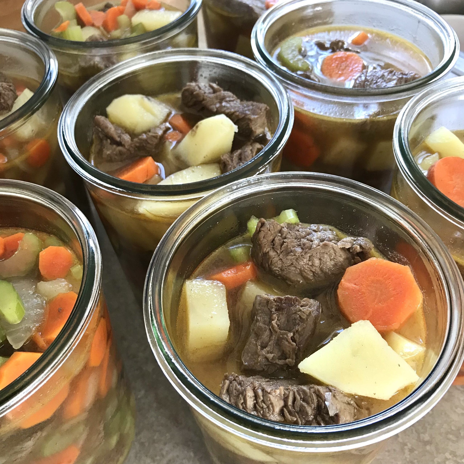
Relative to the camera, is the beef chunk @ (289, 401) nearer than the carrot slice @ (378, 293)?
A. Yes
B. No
A
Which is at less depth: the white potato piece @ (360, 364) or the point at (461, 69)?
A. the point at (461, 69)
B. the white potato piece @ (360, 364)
B
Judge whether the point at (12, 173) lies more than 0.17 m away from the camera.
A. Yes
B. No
A
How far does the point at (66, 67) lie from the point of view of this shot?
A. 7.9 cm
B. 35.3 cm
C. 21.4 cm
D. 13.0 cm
B
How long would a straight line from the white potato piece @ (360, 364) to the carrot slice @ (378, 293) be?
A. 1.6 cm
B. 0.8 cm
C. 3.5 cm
C
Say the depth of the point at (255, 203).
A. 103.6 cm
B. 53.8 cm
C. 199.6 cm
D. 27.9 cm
D
